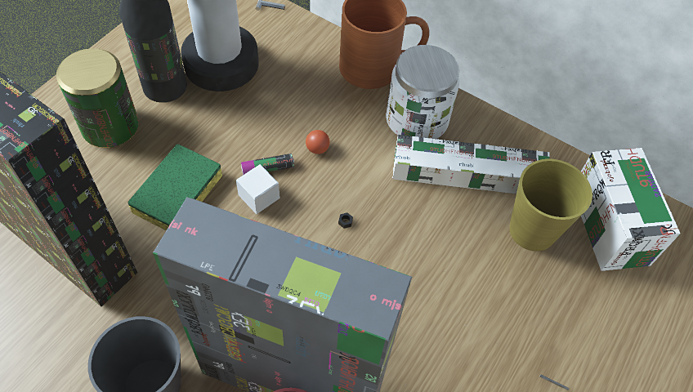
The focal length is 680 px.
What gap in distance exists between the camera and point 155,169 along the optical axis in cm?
83.5

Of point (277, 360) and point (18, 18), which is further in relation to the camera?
point (18, 18)

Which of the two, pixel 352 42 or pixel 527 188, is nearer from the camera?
pixel 527 188

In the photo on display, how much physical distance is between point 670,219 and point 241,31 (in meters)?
0.601

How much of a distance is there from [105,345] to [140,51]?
0.372 metres

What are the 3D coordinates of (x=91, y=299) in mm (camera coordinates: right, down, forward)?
(-287, 116, 766)

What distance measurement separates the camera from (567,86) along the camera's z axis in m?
1.247

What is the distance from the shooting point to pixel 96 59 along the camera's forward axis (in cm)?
81.4

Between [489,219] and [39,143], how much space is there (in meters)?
0.524

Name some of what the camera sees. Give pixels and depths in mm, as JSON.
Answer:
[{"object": "hex key", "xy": [269, 5], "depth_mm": 1029}, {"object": "cube", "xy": [257, 189], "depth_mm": 812}, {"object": "box", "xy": [462, 163], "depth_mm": 846}, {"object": "ball", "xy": [317, 141], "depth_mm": 865}]

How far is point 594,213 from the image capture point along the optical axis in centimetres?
81.8

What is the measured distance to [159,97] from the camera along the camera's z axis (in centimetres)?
91.6

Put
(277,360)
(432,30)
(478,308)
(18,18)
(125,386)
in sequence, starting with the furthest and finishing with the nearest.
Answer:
(18,18) → (432,30) → (478,308) → (125,386) → (277,360)

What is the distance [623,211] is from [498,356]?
0.216 metres

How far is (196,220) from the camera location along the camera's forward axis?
0.512m

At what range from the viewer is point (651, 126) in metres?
1.202

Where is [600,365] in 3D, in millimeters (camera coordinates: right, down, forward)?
(279, 186, 751)

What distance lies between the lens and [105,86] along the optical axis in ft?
2.608
